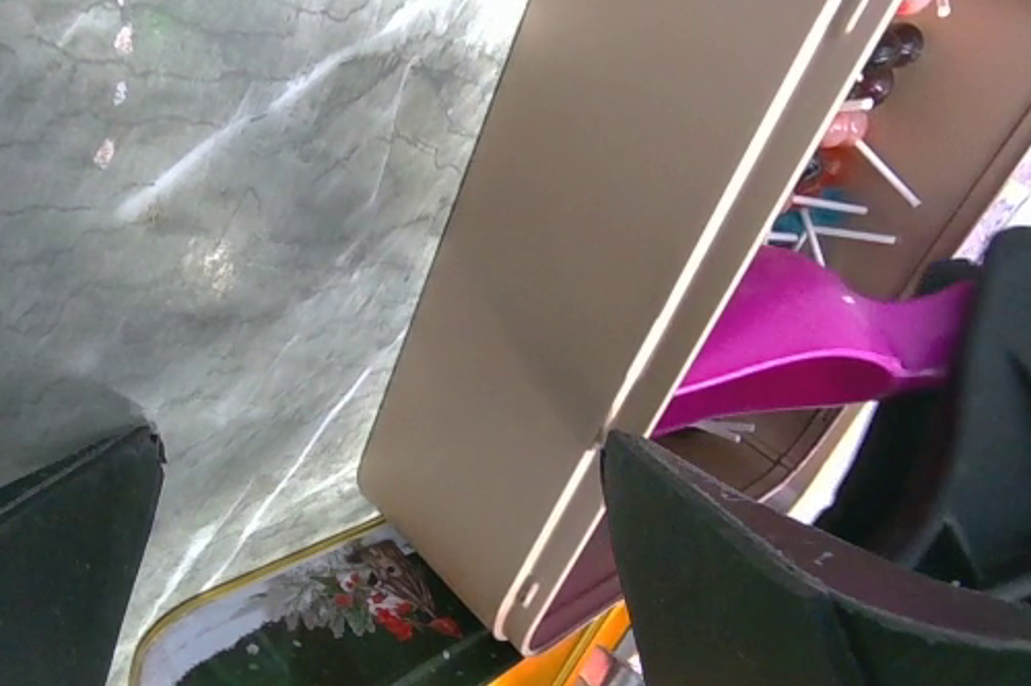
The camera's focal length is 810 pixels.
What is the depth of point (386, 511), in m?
0.202
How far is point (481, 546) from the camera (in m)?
0.178
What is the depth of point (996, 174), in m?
0.244
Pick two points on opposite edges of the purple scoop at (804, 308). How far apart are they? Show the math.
True span ~ 4.1 cm
Edges: (796, 255), (821, 407)
Span in the image = sqrt((821 - 796)**2 + (407 - 255)**2) = 154 px
